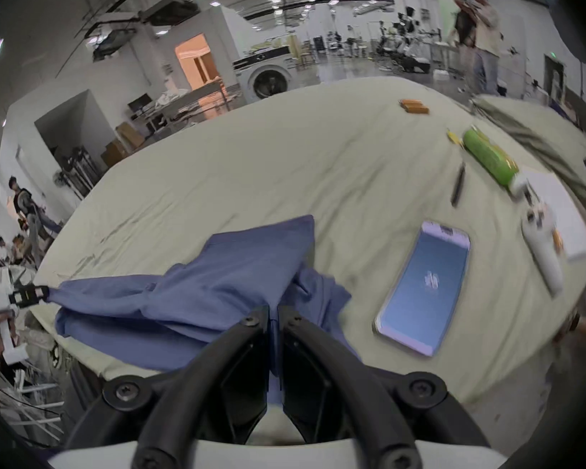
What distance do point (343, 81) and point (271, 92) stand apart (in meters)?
1.309

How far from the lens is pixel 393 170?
31.7 centimetres

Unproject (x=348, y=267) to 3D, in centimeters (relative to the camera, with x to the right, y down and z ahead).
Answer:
(6.5, 3.9, 23.3)

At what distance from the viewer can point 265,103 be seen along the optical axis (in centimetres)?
80.2

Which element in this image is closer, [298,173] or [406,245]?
[406,245]

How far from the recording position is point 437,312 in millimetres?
167

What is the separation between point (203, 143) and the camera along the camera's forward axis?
0.652 metres

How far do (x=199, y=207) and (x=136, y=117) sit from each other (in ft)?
21.592

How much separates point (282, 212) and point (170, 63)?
7.850m

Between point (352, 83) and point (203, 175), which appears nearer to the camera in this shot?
point (203, 175)

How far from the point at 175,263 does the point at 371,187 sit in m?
0.346

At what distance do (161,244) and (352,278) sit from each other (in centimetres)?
35.2

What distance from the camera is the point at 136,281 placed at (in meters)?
0.239

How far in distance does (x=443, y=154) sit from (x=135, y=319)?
0.551 metres

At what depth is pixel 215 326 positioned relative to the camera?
0.143 m

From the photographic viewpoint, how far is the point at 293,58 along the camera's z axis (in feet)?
4.807

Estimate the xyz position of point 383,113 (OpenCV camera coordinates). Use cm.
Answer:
(26.3, -33.3, 47.4)

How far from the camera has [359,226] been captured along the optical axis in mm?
265

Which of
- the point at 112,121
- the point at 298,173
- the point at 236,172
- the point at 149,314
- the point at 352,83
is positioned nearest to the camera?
the point at 149,314

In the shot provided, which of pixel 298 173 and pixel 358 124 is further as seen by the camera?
pixel 358 124

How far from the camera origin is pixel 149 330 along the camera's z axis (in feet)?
0.537

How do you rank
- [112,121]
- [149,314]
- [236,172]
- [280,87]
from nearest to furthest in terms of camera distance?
1. [149,314]
2. [236,172]
3. [280,87]
4. [112,121]

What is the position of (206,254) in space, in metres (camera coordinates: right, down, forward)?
(-0.095, 0.023, 0.211)
